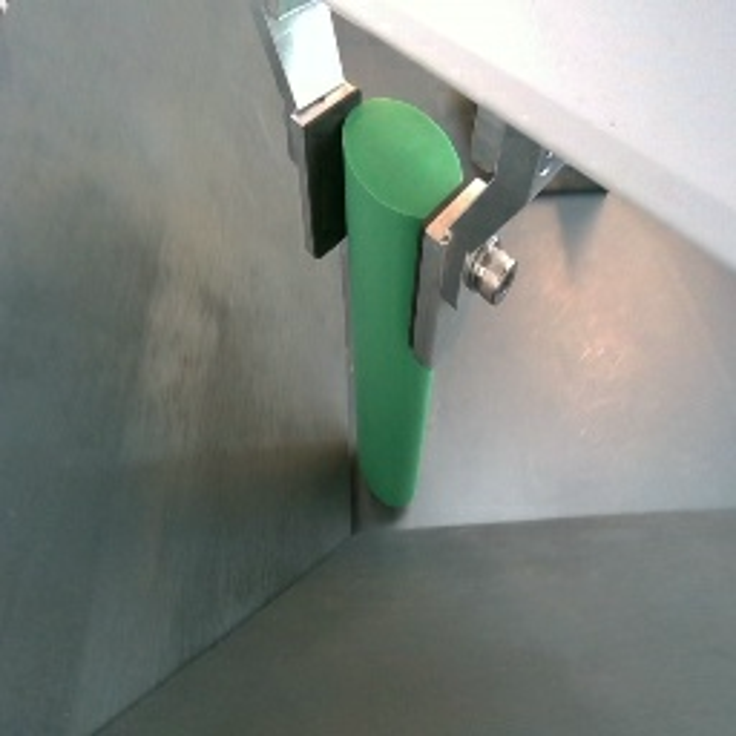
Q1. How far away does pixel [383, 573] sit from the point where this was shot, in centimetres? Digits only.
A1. 20.0

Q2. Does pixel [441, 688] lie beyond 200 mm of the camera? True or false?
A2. false

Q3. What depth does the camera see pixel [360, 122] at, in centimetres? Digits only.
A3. 13.1

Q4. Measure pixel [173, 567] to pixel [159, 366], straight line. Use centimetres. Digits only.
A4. 6.2

